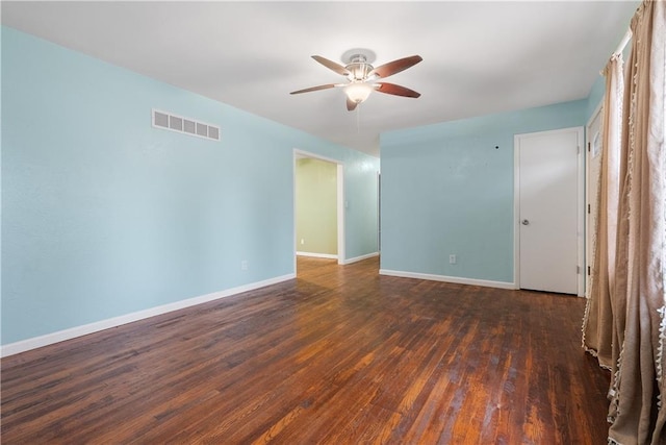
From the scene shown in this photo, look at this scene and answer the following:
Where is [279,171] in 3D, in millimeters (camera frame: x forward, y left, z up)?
(4648, 843, 802)

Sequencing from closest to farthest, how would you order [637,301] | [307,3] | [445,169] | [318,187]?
1. [637,301]
2. [307,3]
3. [445,169]
4. [318,187]

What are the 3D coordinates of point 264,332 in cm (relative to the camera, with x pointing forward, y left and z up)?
(271, 63, -101)

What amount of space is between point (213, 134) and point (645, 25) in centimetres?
376

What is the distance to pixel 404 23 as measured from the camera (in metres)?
2.19

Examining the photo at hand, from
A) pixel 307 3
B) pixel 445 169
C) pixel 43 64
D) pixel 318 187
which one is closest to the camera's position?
pixel 307 3

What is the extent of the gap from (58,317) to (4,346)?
34cm

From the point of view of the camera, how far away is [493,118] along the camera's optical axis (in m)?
4.28

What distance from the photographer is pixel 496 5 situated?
200cm

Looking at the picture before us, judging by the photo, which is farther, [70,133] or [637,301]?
[70,133]

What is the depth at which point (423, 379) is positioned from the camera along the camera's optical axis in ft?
6.34

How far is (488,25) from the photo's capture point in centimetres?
221

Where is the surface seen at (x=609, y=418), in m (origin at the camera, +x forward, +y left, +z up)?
(1.51, -1.41, -1.00)

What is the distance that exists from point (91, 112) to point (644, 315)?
161 inches

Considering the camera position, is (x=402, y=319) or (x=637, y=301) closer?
(x=637, y=301)

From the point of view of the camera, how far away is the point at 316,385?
1.88 m

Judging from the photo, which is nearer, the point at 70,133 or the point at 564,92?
the point at 70,133

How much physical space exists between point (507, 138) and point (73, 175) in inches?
199

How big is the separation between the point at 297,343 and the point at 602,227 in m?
2.44

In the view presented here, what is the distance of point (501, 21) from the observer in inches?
85.1

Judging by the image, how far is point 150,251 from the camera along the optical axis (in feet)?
10.2

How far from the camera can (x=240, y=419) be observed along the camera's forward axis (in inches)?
61.9

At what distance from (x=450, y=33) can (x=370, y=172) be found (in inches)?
194
